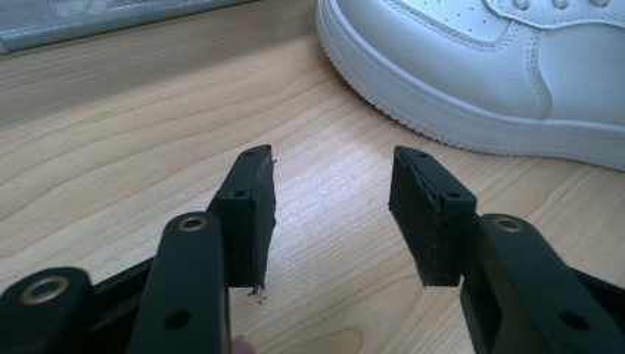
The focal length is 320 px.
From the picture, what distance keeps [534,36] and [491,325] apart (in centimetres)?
15.0

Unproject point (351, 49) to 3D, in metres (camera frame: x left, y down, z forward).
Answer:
(-0.022, -0.071, 0.176)

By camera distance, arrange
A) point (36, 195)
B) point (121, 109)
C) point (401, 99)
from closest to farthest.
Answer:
point (36, 195) < point (121, 109) < point (401, 99)

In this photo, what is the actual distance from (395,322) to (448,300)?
0.029m

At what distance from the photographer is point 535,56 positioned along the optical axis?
156mm

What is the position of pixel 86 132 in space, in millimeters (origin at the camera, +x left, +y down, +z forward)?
(104, -21, 145)

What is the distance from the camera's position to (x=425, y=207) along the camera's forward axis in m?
0.084

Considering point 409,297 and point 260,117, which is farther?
point 260,117

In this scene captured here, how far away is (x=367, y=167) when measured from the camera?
170 millimetres

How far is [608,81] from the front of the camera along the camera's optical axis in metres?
0.162

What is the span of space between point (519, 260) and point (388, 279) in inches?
3.39

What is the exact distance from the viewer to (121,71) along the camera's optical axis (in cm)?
16.5

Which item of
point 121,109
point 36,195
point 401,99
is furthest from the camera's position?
point 401,99

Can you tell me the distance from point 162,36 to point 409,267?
18.3cm

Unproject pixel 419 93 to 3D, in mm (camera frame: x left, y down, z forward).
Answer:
(-58, -45, 172)

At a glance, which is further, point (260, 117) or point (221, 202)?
point (260, 117)

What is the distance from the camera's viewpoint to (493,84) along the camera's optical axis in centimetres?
16.0

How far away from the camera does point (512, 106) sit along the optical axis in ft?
0.537

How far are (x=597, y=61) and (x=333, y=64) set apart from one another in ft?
0.448

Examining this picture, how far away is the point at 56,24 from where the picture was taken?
0.165m

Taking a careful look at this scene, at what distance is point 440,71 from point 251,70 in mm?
104

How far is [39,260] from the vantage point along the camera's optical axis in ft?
0.385
